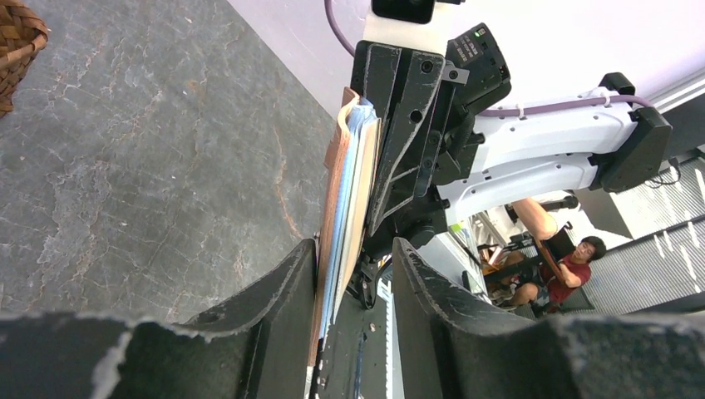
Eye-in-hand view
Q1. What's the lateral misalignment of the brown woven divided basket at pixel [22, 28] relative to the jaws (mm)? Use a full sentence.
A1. The lateral shift required before the jaws line up with the brown woven divided basket at pixel [22, 28] is 199mm to the left.

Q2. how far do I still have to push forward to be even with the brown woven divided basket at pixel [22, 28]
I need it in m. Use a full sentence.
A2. Measured along the approach axis, the fingertips are short of the brown woven divided basket at pixel [22, 28] by 0.137m.

